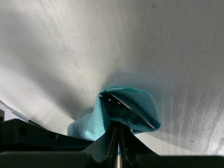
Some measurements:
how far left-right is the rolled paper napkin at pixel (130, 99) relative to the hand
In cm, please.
0.8 centimetres right
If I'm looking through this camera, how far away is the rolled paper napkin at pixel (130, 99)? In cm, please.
11.1 centimetres
